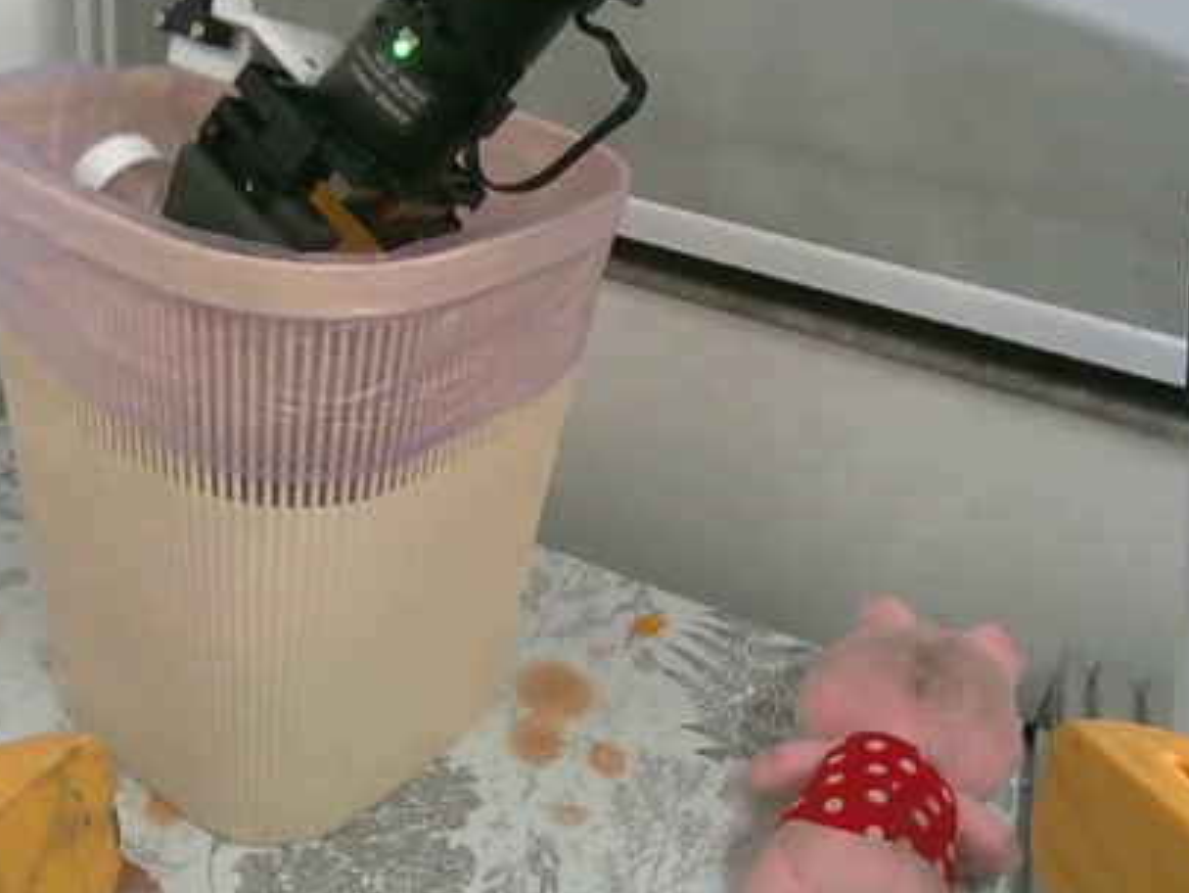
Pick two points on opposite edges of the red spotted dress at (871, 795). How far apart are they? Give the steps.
True size: about 6.6 cm
Opposite edges: (816, 769), (954, 835)
Size in the image = sqrt((954 - 816)^2 + (835 - 769)^2) = 153 px
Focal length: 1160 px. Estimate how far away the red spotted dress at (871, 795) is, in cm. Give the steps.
Distance from the camera = focal length * true size / size in the image = 1160 * 6.6 / 153 = 50.0 cm
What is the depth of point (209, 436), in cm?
41.9
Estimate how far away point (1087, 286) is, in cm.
69.4
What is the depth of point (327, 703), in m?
0.49
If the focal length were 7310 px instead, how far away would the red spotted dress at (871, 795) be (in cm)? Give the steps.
Distance from the camera = focal length * true size / size in the image = 7310 * 6.6 / 153 = 315.3 cm
